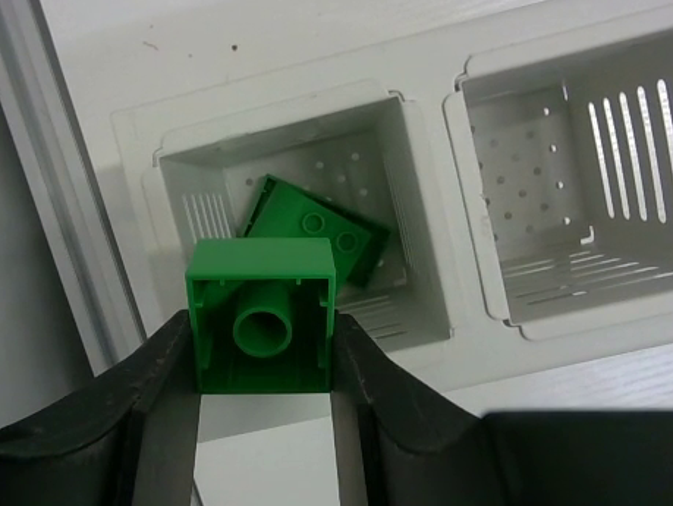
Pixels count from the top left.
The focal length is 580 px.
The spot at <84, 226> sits 32cm from the camera.
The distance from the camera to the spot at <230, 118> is 17cm.
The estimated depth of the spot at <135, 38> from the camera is 29cm.
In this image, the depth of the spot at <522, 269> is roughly 26cm.
